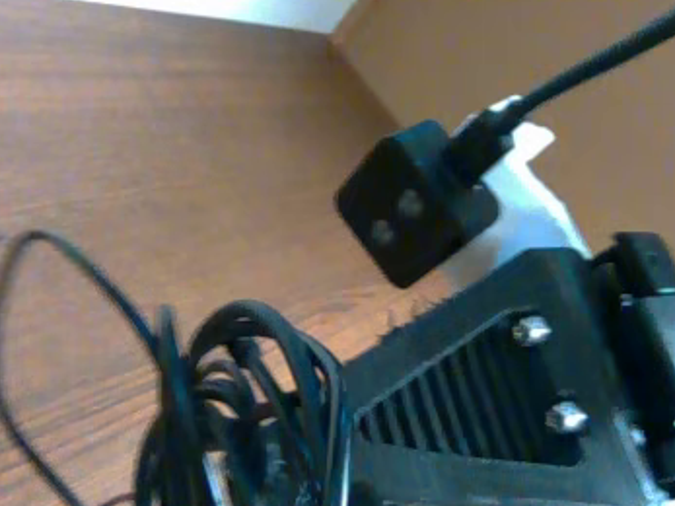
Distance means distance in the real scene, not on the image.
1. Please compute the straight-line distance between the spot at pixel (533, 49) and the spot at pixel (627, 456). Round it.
My estimate is 87 centimeters.
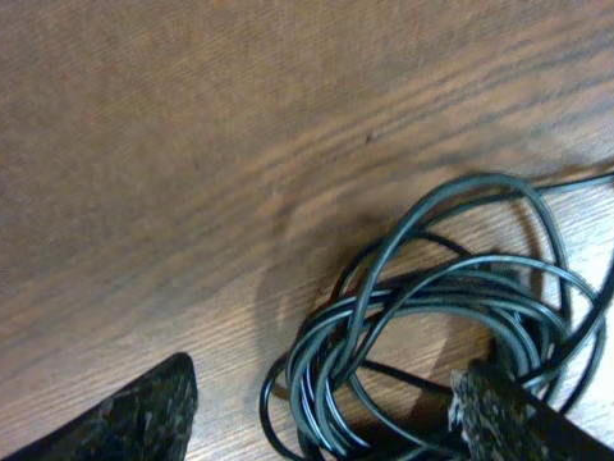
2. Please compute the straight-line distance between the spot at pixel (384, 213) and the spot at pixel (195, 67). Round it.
My estimate is 9 centimeters.
